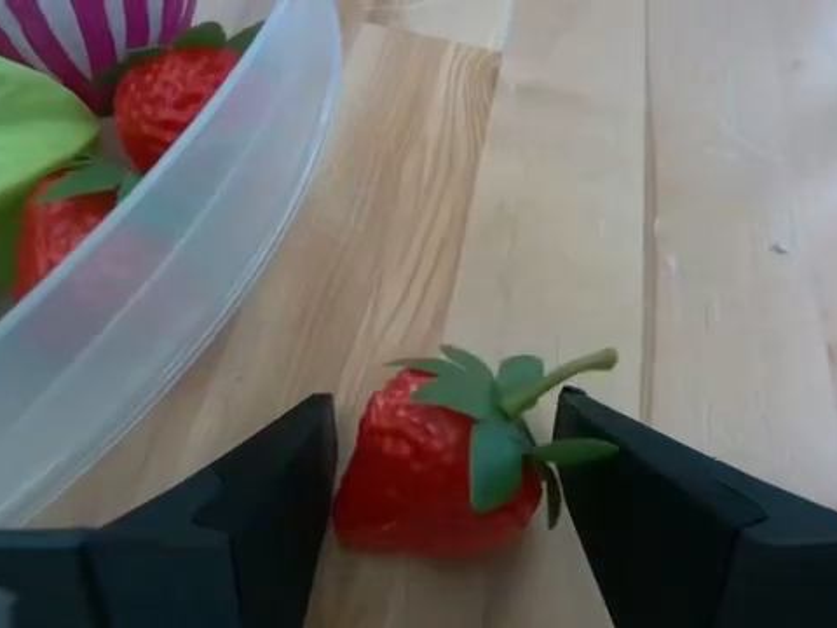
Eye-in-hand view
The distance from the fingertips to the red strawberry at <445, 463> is 1.9 cm.
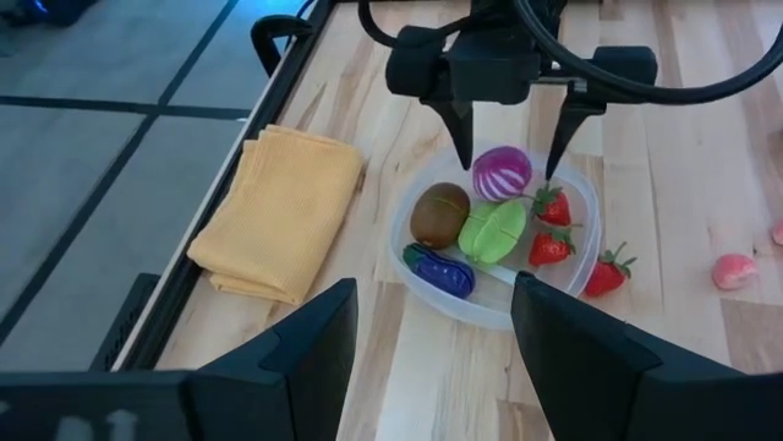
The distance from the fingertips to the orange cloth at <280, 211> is 33.8 cm.
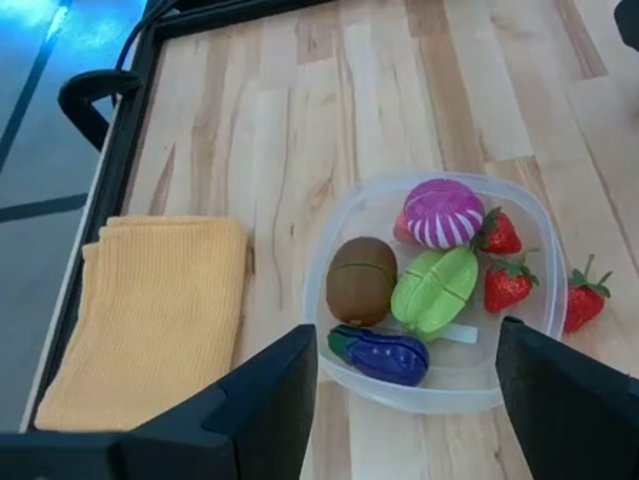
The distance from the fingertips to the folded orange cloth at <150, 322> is 30.9 cm.
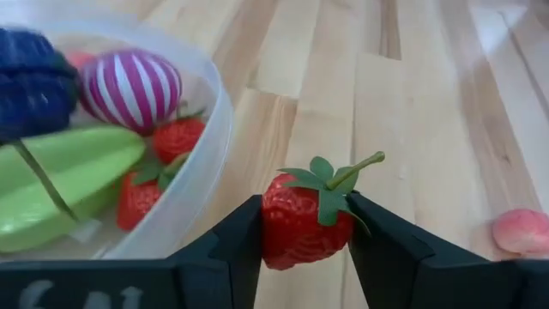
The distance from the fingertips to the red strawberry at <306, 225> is 2.3 cm.
